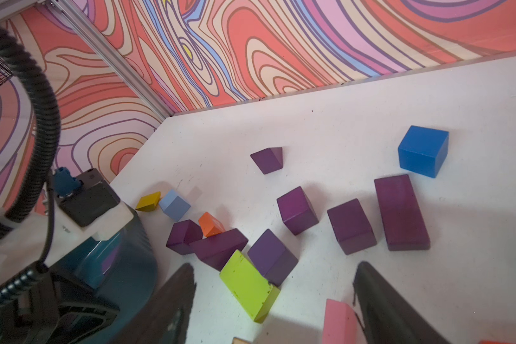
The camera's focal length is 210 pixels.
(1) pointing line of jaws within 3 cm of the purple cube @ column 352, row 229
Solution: No
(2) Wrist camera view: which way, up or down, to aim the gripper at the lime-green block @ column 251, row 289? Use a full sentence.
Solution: As shown by the wrist cam, the gripper reaches the lime-green block @ column 251, row 289 in aim by moving down.
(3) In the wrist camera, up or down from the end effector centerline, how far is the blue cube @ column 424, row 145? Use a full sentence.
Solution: In the tool frame, the blue cube @ column 424, row 145's up/down displacement from the approach line is 1.0 cm up.
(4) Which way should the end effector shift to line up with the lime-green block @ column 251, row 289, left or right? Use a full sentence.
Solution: To bring the tool in line with the lime-green block @ column 251, row 289, nudge it left.
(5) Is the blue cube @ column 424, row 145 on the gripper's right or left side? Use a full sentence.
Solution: In this image, the blue cube @ column 424, row 145 sits on the gripper's right.
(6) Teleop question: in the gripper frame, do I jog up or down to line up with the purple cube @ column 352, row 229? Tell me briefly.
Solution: Go down.
